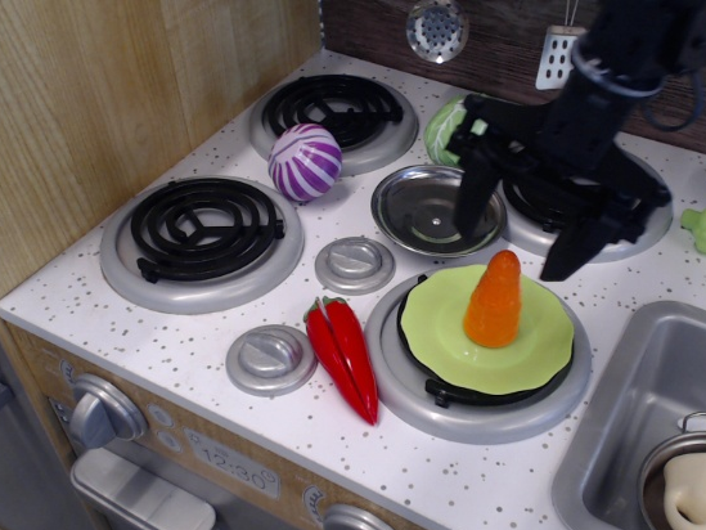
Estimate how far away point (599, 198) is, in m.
0.365
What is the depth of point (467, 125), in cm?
36.0
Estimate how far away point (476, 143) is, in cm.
36.2
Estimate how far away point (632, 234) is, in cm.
36.4
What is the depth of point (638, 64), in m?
0.300
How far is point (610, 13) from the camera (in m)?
0.302
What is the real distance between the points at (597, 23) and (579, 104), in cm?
3.2
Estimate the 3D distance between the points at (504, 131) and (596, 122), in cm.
4.1
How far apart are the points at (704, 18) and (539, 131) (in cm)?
8.8
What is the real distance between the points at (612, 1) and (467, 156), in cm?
9.6
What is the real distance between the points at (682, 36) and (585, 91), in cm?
4.4
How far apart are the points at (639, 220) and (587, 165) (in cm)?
4.1
